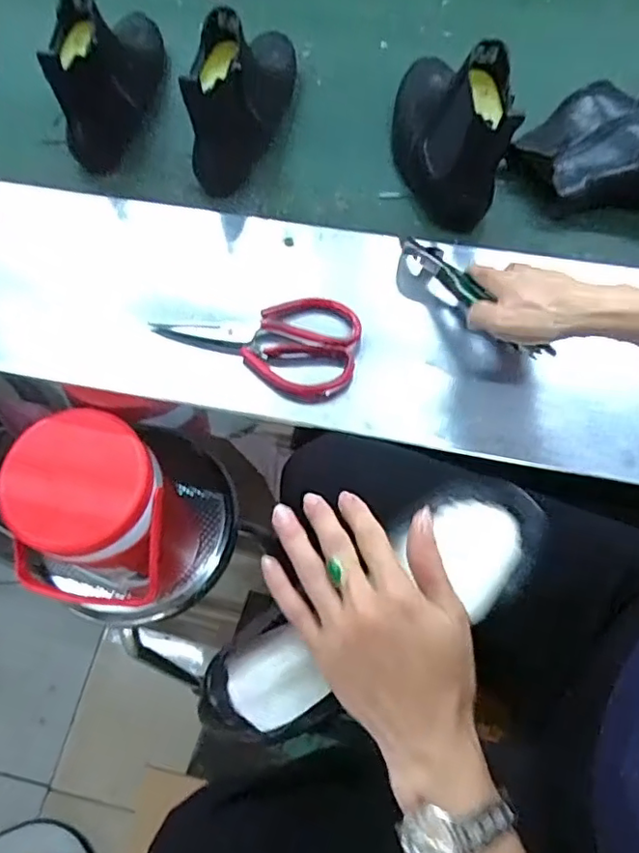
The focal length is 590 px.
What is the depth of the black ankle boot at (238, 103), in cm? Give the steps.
Endpoints: (279, 32), (208, 196)
Physical size ~ 19.9 cm
Size in the image = sqrt((279 - 208)**2 + (196 - 32)**2) = 179 px
Depth = focal length * physical size / size in the image = 590 * 19.9 / 179 = 65.6 cm
